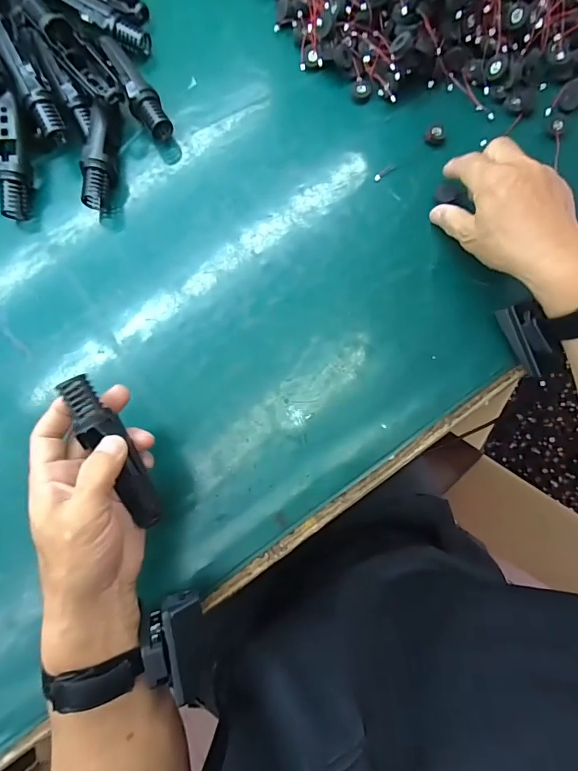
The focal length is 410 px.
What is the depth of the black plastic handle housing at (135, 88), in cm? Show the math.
Edge pixels: (112, 38), (160, 143)
Physical size ≈ 11.8 cm
Size in the image = sqrt((160 - 112)^2 + (143 - 38)^2) = 115 px
Distance from the camera = focal length * physical size / size in the image = 410 * 11.8 / 115 = 42.1 cm
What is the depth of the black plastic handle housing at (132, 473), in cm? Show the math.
Edge pixels: (64, 381), (159, 518)
Physical size ≈ 12.4 cm
Size in the image = sqrt((159 - 64)^2 + (518 - 381)^2) = 167 px
Distance from the camera = focal length * physical size / size in the image = 410 * 12.4 / 167 = 30.4 cm
